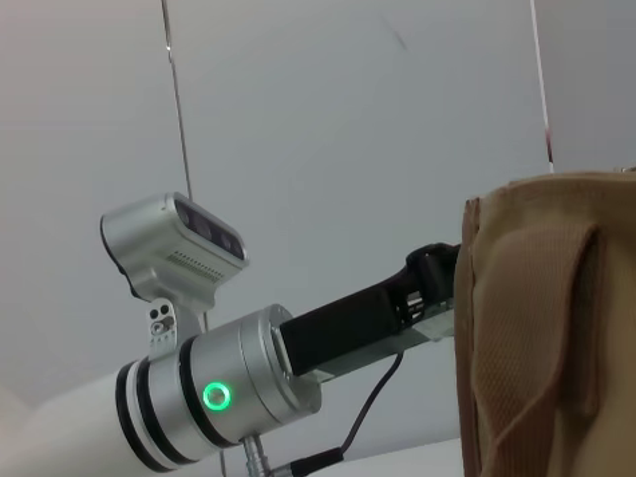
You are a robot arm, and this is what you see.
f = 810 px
(1) closest to cam between the spot at pixel x=42, y=211 and the spot at pixel x=376, y=332? Answer in JSON.
Solution: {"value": "spot at pixel x=376, y=332"}
(2) Depth of the spot at pixel x=113, y=98 from the viewer? In cm, please. Answer in JSON.
Solution: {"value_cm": 79.1}
(3) Kindly provide the distance between the spot at pixel x=113, y=98 and the spot at pixel x=42, y=211. In cm, please. Answer in JSON.
Solution: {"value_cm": 12.5}
(4) How far would I have to move to get from the spot at pixel x=406, y=138 to the spot at pixel x=613, y=93 in a straight line? In cm, please. Answer in JSON.
Solution: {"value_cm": 21.6}
(5) camera to the spot at pixel x=613, y=93 distance pls
In cm, please. Answer in JSON.
Solution: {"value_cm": 82.3}
(6) Quick one: depth of the spot at pixel x=214, y=99? In cm, please. Answer in JSON.
Solution: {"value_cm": 81.3}
